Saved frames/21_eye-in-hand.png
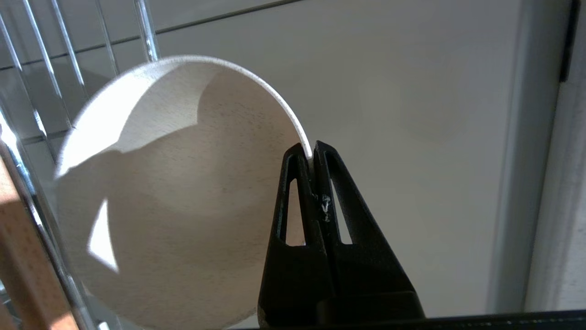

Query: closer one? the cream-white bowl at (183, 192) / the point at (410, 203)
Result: the cream-white bowl at (183, 192)
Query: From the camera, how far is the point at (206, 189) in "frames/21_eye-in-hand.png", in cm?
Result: 17.9 cm
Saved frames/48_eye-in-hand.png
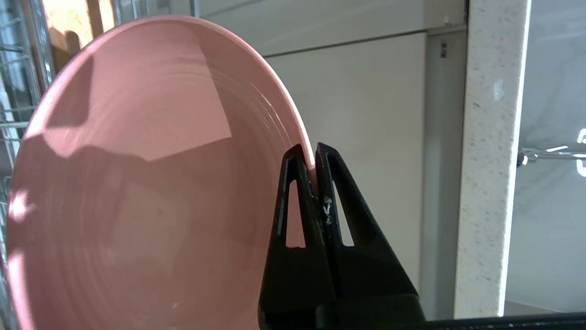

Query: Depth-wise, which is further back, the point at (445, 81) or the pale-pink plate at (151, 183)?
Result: the point at (445, 81)
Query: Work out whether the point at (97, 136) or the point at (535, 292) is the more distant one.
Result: the point at (535, 292)
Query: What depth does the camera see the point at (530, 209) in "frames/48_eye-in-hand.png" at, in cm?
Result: 77.9 cm
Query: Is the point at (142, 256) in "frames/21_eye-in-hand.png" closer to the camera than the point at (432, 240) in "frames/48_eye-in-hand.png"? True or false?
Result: true
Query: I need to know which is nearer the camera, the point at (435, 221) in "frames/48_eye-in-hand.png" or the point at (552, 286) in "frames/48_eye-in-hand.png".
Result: the point at (435, 221) in "frames/48_eye-in-hand.png"
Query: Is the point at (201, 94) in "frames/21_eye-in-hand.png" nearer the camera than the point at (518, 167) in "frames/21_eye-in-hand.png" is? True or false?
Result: true
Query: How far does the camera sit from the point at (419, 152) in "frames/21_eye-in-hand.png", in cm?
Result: 22.9 cm
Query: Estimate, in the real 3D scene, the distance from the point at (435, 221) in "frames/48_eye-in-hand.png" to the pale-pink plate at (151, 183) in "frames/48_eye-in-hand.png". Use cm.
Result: 27.3 cm
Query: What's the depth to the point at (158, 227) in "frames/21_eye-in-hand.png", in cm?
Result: 17.5 cm
